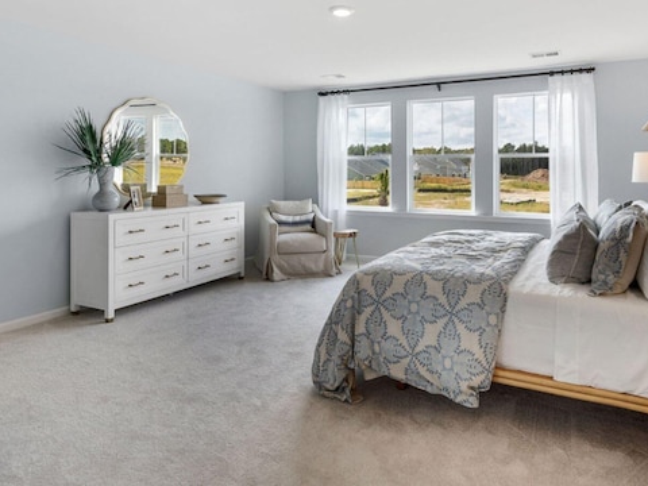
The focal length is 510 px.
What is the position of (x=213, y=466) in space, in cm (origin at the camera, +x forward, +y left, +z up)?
(203, 44, -89)

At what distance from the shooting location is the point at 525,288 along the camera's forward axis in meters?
2.35

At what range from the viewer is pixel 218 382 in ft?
9.44

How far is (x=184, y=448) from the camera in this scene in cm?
217

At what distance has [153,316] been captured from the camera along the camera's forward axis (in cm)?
425

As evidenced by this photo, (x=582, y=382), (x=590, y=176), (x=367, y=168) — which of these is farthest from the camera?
(x=367, y=168)

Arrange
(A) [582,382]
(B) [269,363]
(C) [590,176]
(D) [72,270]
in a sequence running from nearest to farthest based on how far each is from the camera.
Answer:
(A) [582,382], (B) [269,363], (D) [72,270], (C) [590,176]

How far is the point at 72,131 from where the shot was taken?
14.0ft

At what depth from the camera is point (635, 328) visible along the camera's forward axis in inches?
81.3

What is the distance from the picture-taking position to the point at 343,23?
3.89 m

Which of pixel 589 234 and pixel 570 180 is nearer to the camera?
pixel 589 234

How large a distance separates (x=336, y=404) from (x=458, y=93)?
4676mm

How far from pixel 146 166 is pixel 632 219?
13.9ft

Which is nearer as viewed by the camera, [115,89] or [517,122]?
[115,89]

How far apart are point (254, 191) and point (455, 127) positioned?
268 cm

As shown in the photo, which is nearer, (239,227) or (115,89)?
(115,89)

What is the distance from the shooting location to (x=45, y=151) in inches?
161

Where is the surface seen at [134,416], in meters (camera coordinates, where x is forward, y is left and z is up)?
(2.47, 0.92, -0.84)

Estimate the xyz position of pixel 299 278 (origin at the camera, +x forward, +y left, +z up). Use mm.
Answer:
(5722, 282, -402)

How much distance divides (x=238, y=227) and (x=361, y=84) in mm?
2526

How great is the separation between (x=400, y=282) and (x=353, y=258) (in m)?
4.45

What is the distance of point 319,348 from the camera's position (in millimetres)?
2652

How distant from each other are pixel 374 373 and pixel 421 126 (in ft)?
15.1
